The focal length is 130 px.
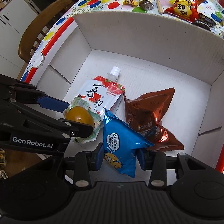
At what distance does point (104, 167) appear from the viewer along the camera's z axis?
207 millimetres

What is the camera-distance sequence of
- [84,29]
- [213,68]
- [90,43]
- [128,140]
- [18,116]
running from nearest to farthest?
1. [18,116]
2. [128,140]
3. [213,68]
4. [84,29]
5. [90,43]

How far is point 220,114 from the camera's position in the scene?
0.114m

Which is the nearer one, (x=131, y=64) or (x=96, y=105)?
(x=96, y=105)

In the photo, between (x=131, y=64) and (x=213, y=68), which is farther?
(x=131, y=64)

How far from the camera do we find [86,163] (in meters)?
0.077

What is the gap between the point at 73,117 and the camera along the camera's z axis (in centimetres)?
16.8

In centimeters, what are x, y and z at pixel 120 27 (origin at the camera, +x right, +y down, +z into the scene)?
(1.2, -14.0, 18.0)

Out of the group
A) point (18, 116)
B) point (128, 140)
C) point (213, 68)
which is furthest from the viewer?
point (213, 68)

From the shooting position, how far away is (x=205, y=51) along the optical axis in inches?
5.22

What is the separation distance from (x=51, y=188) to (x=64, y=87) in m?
0.237

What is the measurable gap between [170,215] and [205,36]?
185mm

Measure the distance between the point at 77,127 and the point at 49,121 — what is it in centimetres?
4.2

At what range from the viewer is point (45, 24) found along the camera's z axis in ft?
1.627

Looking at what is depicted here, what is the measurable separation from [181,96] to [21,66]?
2063mm

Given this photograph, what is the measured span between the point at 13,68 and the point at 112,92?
1922mm

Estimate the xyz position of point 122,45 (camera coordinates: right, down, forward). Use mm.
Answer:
(17, -128, 225)

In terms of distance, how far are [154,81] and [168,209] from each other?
0.697ft

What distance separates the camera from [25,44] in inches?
16.73

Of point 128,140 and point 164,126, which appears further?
point 164,126

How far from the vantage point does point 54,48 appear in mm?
186

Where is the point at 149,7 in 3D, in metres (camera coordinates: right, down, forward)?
(0.100, -0.299, 0.266)

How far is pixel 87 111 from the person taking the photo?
0.181 metres
